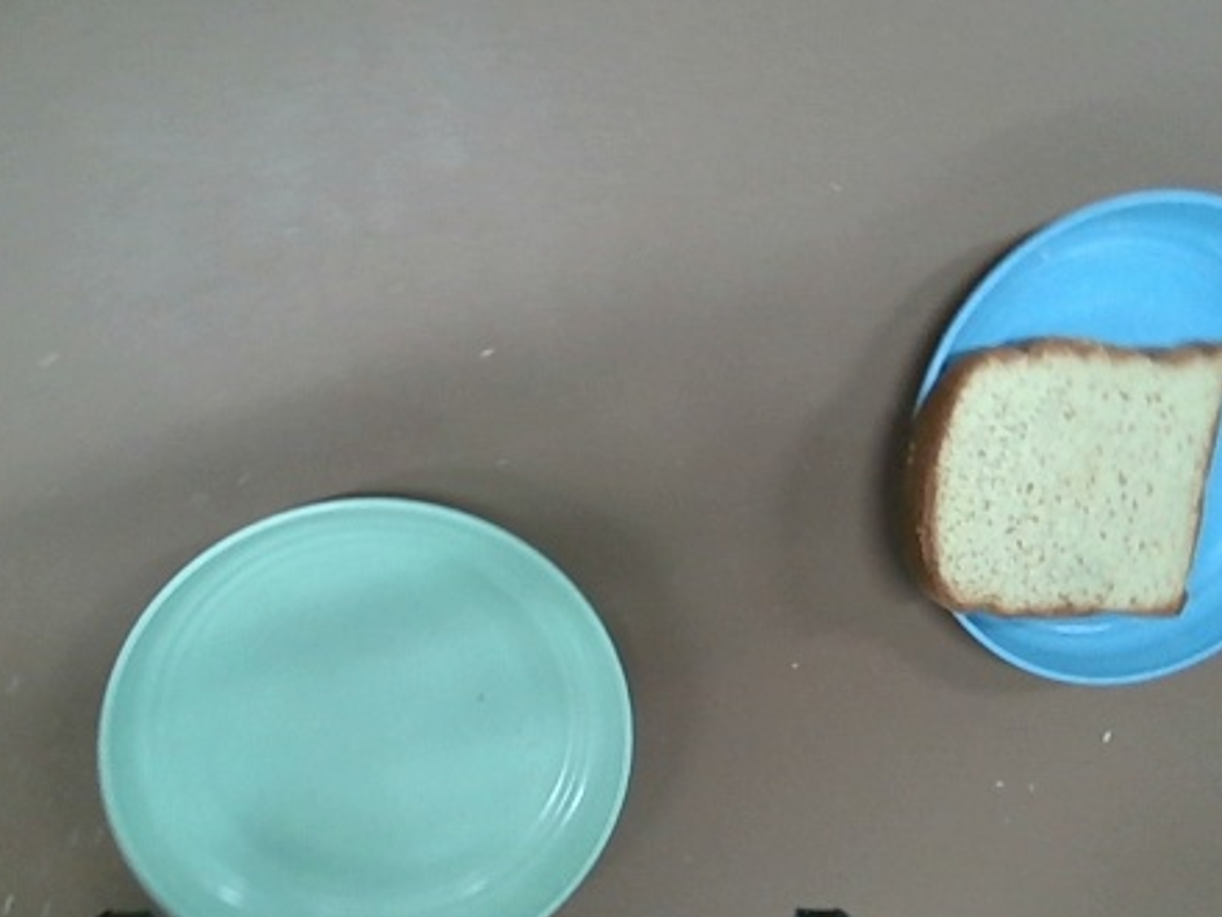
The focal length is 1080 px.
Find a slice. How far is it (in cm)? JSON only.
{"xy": [1059, 451], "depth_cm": 40.4}
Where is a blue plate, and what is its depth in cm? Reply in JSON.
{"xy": [1159, 265], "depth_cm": 42.5}
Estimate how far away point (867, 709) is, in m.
0.460
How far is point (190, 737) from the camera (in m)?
0.405
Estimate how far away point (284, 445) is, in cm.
39.7
